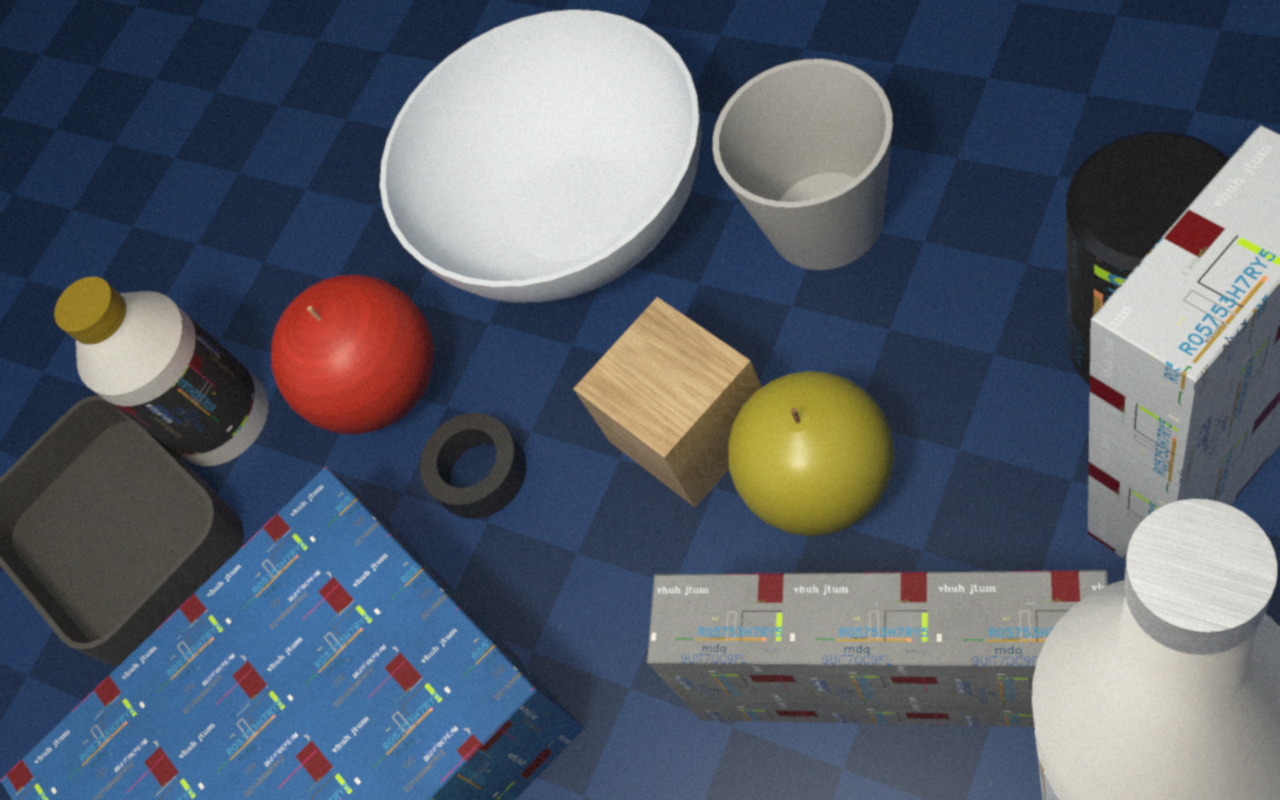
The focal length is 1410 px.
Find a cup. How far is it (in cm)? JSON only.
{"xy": [809, 156], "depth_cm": 72.5}
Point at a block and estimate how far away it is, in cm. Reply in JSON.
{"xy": [670, 399], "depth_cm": 63.5}
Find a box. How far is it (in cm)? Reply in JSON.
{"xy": [860, 644], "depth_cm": 52.7}
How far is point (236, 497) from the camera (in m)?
0.748
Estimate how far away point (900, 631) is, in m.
0.525
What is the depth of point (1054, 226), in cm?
68.9
